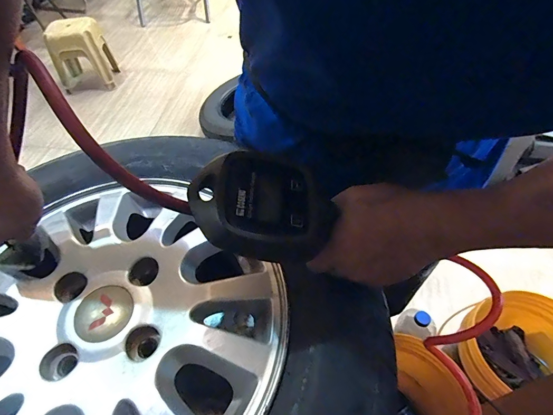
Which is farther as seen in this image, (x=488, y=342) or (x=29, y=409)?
(x=488, y=342)

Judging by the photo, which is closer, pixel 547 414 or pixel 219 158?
pixel 219 158

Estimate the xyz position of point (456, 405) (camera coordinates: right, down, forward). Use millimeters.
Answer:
(437, 481, 876)

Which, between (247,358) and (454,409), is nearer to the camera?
(247,358)

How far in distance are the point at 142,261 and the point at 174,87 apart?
2.092 meters

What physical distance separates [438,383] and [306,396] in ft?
2.549

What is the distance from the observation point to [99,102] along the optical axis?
2249mm

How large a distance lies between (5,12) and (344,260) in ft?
1.114

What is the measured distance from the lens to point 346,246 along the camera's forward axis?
1.016ft

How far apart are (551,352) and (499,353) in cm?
11.5

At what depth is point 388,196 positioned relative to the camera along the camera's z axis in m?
0.302

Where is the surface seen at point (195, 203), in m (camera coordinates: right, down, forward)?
(-0.066, -0.003, 0.283)

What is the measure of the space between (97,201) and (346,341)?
37.6 cm

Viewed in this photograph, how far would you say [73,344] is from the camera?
1.144 feet

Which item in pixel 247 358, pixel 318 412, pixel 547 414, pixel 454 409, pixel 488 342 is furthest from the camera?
pixel 488 342

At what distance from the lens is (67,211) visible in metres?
0.473

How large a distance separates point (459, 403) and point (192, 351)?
2.659ft

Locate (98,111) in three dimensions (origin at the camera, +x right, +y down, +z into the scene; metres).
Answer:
(-1.130, -0.610, 2.183)

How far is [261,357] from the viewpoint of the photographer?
33.9 cm

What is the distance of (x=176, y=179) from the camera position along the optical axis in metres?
0.487

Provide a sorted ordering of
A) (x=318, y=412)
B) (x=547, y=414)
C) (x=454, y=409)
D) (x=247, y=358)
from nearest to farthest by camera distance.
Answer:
1. (x=318, y=412)
2. (x=247, y=358)
3. (x=547, y=414)
4. (x=454, y=409)

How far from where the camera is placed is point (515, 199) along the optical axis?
0.985 feet

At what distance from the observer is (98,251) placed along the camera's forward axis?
0.416m
